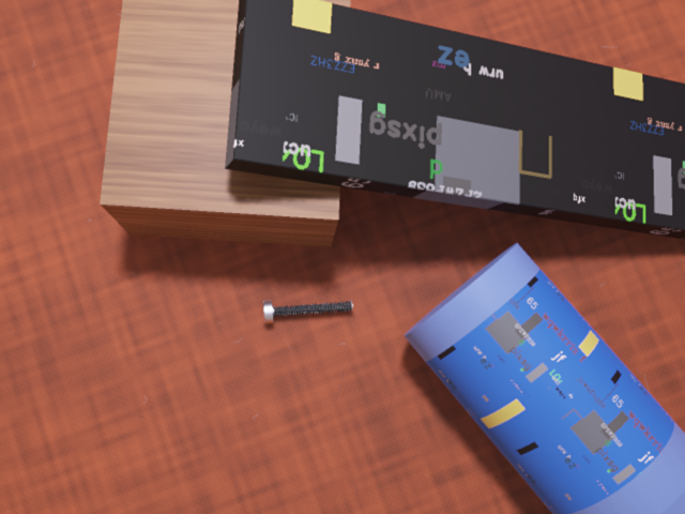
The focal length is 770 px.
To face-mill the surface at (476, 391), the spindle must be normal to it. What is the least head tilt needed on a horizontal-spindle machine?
32 degrees
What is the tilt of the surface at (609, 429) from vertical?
88 degrees
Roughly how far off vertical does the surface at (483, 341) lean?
64 degrees
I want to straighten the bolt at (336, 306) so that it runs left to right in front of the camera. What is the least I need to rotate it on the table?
5 degrees
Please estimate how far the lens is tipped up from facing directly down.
11 degrees
